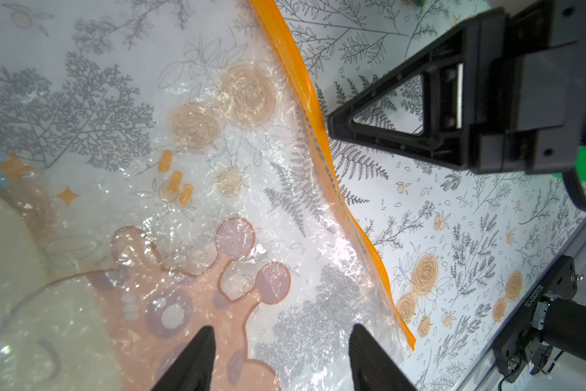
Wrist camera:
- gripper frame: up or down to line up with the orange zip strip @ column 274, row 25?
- The gripper should go up.
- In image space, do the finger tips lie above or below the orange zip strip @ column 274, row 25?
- In the photo, the finger tips are below the orange zip strip @ column 274, row 25.
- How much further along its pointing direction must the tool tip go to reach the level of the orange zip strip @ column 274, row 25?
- 5.2 inches from the fingertips.
